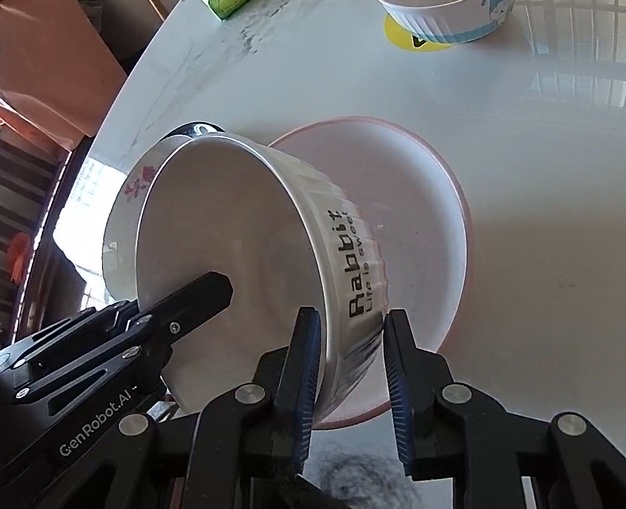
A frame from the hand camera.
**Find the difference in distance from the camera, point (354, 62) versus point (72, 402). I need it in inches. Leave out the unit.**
7.9

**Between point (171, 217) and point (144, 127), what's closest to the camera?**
point (171, 217)

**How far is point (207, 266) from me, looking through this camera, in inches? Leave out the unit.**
7.0

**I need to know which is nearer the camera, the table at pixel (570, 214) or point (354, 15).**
table at pixel (570, 214)

